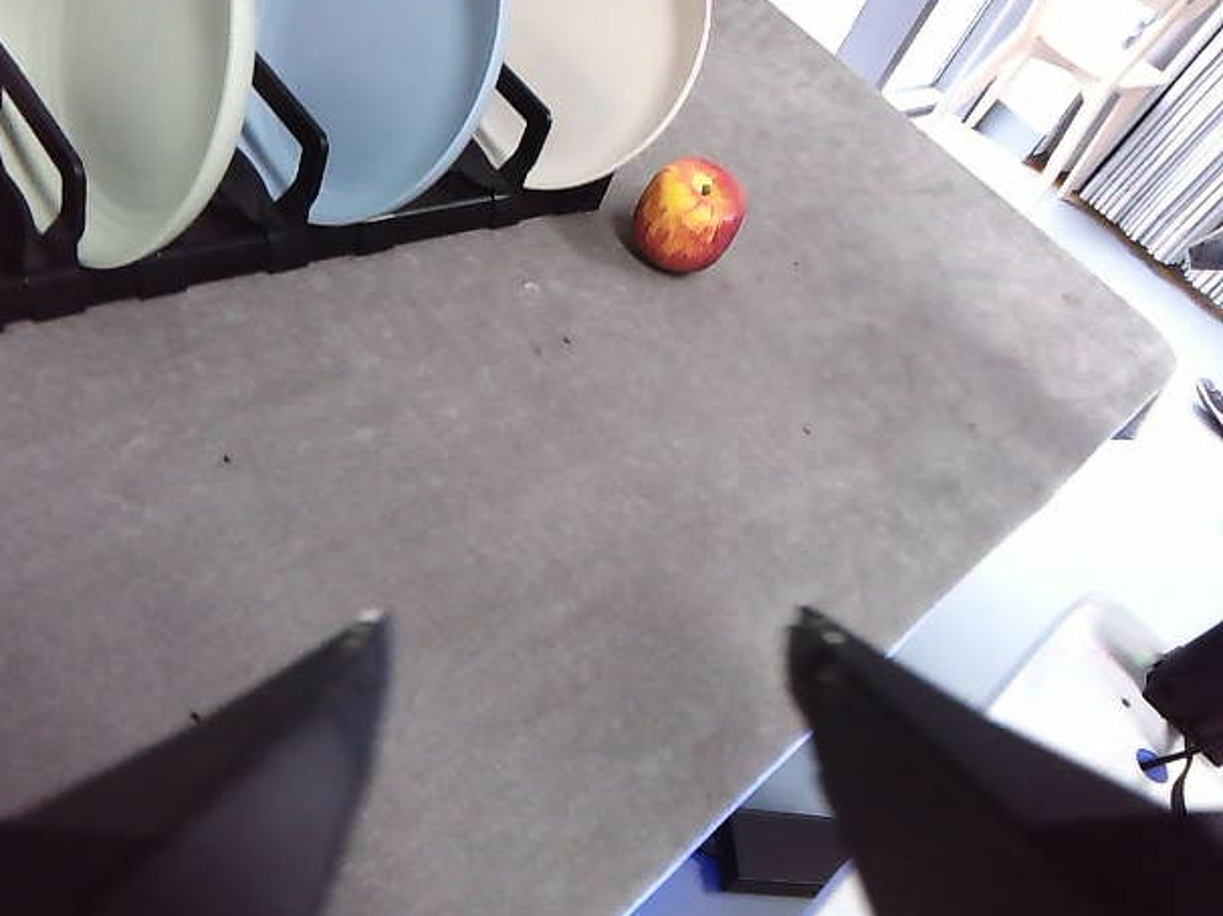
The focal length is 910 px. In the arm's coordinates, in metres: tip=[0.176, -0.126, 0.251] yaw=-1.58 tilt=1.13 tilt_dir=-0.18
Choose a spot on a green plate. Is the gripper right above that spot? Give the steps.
Green plate: at (114, 101)
Where the gripper would land: below the image
Error right in the image ≈ -0.181 m
Error up in the image ≈ 0.360 m
Image right, in the arm's axes = (cos(yaw), sin(yaw)) = (cos(-1.58), sin(-1.58)) = (-0.009, -1.000)
Image up, in the arm's axes = (-sin(yaw), cos(yaw)) = (1.000, -0.009)
Move = error right × image right + error up × image up = -0.181 × (-0.009, -1.000) + 0.360 × (1.000, -0.009) = (0.362, 0.178) m
New position = tip + move = (0.176, -0.126) + (0.362, 0.178) = (0.538, 0.052) m
Distance to move = √(0.362² + 0.178²) = 0.403 m
Lined up (within 0.02 m)? 0.403 ≥ 0.02, so no
